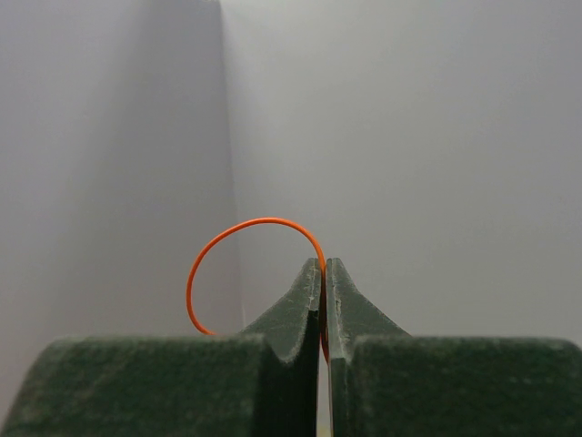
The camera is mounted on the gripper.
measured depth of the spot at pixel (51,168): 69.3 cm.
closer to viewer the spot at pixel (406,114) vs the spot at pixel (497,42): The spot at pixel (497,42).
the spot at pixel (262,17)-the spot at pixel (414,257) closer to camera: The spot at pixel (414,257).
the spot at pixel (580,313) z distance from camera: 47.2 cm.
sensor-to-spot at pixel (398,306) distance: 67.7 cm.
